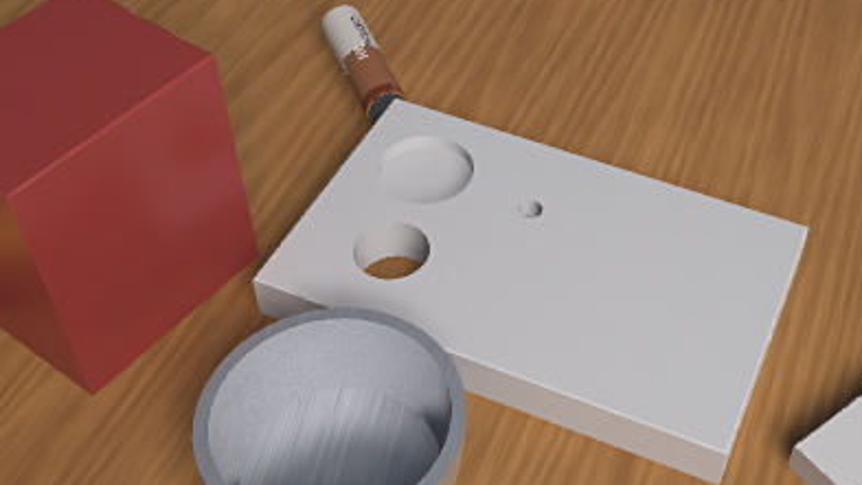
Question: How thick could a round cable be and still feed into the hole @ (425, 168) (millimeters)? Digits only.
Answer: 29

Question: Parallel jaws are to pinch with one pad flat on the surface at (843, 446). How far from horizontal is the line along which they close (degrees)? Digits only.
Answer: 90

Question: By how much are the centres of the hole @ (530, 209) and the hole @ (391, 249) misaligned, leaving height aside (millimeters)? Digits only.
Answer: 42

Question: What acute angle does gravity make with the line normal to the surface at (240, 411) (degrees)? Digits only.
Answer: 82

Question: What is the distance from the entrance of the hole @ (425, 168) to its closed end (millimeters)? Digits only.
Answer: 5

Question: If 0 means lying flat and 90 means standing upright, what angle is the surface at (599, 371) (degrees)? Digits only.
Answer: 0

